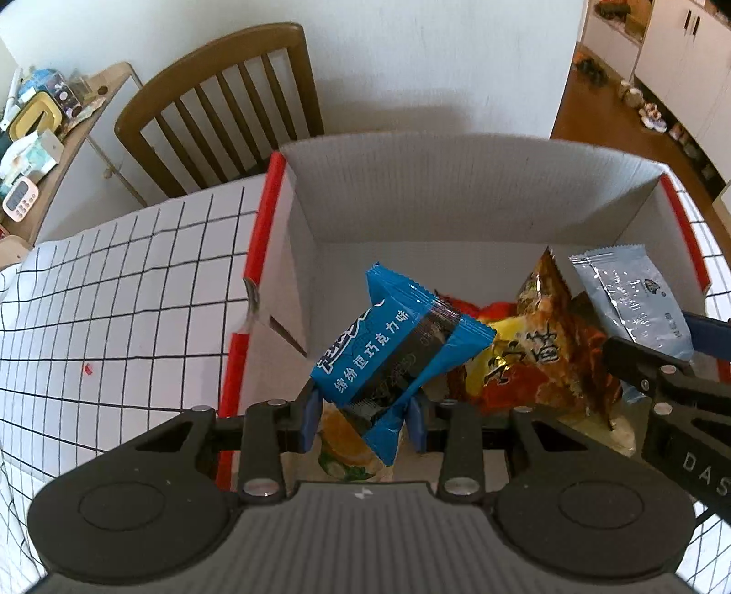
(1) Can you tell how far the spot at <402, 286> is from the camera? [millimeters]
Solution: Roughly 148 mm.
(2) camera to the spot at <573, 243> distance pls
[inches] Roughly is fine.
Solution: Roughly 10 in.
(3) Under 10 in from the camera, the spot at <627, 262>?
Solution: Yes.
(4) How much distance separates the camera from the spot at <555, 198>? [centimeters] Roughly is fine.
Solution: Roughly 22 cm.
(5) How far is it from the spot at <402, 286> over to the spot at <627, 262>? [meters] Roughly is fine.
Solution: Roughly 0.13 m.
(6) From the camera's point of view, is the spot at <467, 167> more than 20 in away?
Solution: No.
